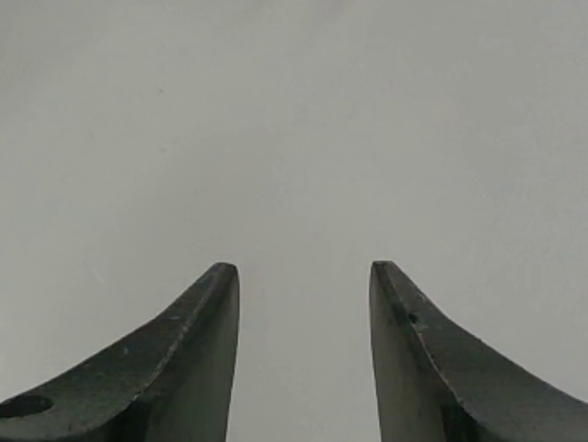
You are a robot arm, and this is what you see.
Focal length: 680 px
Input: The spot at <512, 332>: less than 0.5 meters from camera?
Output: yes
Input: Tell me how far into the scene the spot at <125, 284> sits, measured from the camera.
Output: 34.2 centimeters
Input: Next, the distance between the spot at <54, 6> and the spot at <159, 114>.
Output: 10.5 centimeters
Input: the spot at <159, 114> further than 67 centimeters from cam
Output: no
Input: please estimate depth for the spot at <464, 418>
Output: 7.1 centimeters
